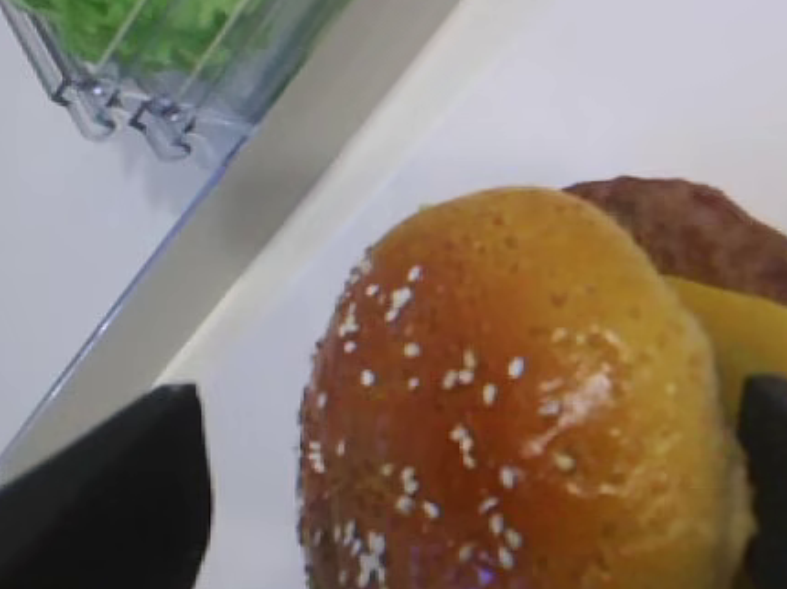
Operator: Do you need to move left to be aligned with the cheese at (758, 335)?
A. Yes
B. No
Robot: B.
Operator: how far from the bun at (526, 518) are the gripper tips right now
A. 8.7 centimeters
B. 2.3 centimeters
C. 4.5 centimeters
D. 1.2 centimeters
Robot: B.
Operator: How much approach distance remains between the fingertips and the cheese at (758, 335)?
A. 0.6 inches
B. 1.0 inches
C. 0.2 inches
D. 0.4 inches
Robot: B.
